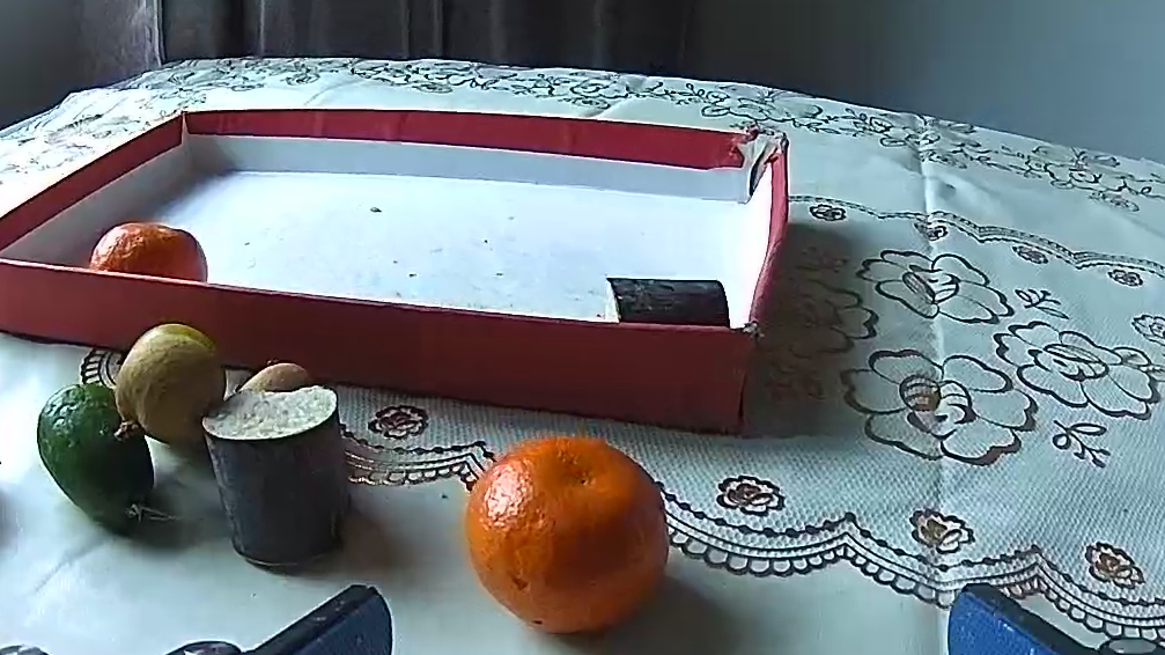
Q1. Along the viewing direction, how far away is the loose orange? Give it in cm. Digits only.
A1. 16.9

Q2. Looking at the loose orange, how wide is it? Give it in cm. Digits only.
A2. 4.2

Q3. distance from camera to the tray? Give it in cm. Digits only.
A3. 24.4

